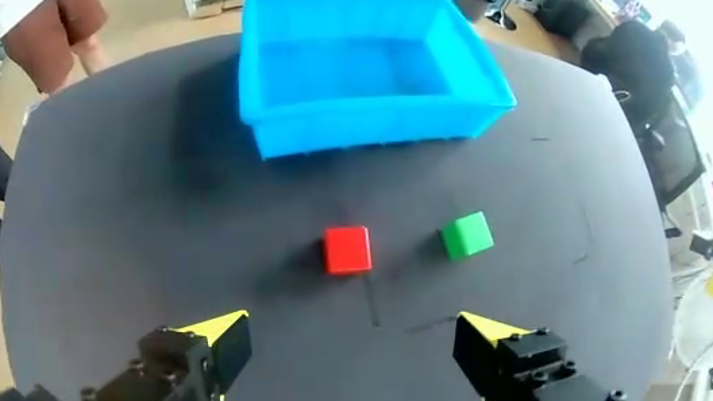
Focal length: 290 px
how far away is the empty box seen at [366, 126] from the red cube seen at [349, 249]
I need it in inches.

3.8 in

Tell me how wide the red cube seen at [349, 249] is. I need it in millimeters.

33 mm

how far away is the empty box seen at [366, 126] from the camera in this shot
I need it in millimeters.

215 mm

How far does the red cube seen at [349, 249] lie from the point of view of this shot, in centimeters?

19.5 cm

